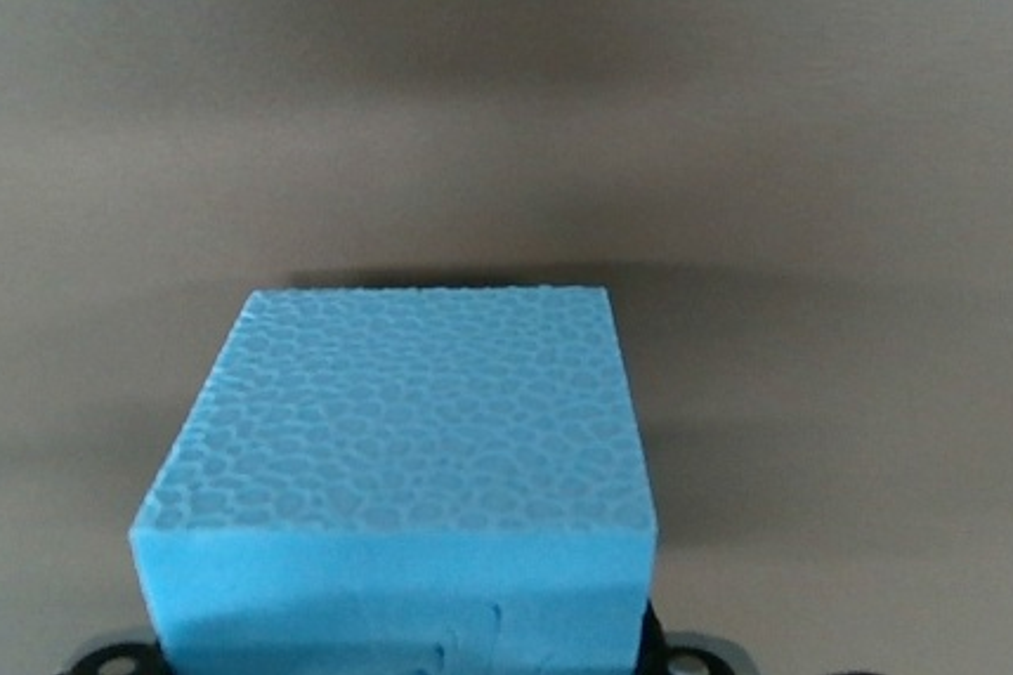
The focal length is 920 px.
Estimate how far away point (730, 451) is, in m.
0.178
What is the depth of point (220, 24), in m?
0.145
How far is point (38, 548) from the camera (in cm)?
19.4
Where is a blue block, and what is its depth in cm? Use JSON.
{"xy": [397, 529], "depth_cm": 9.9}
